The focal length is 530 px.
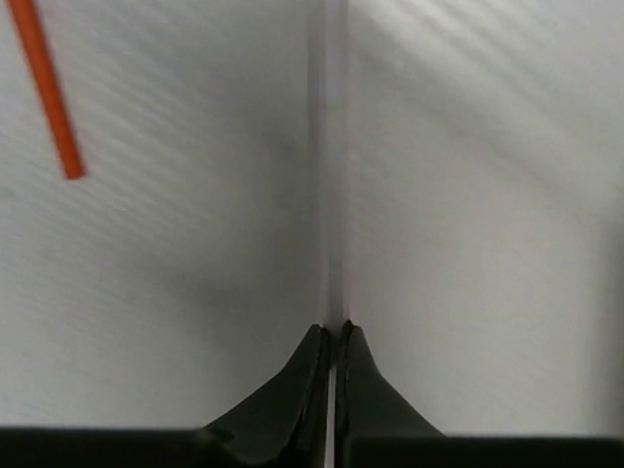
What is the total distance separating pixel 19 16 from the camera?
0.12m

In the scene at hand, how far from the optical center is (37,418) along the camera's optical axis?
0.17 m

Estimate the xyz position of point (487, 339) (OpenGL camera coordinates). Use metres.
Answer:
(0.055, -0.033, -0.159)

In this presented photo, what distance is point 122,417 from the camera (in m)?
0.17

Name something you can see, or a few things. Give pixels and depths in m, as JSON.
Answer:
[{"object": "thin pale strip", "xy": [331, 149], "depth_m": 0.136}]

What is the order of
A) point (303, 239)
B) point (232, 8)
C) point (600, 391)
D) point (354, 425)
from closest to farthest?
point (354, 425) → point (232, 8) → point (303, 239) → point (600, 391)

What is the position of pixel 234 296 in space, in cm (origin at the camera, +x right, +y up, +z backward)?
(-2.2, -1.8, -15.2)

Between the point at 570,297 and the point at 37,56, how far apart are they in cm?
15.2

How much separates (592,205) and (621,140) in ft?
0.06

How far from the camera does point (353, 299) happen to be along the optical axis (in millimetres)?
153

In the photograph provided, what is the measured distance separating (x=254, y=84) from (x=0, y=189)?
68mm

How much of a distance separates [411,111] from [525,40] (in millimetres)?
31

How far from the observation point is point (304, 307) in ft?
0.50

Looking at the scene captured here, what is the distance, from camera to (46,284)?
14.9cm

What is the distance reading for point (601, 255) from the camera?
14.7 cm

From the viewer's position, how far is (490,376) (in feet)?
0.54

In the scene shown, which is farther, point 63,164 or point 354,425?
point 63,164

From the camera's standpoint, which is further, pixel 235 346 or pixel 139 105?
pixel 235 346
